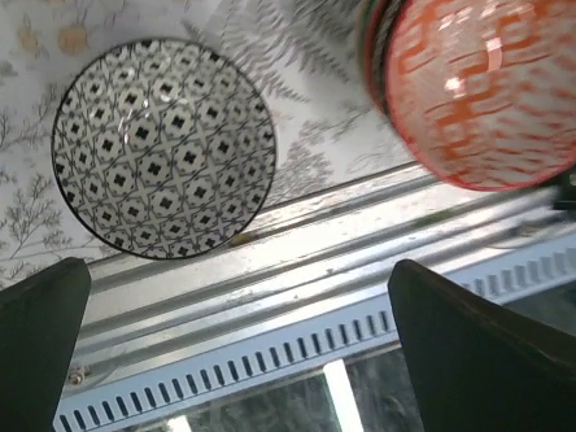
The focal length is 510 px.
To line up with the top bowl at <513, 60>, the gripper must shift right.
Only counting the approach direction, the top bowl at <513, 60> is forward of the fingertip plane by 15cm.
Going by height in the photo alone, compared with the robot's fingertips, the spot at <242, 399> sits lower.
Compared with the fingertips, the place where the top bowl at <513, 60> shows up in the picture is higher.
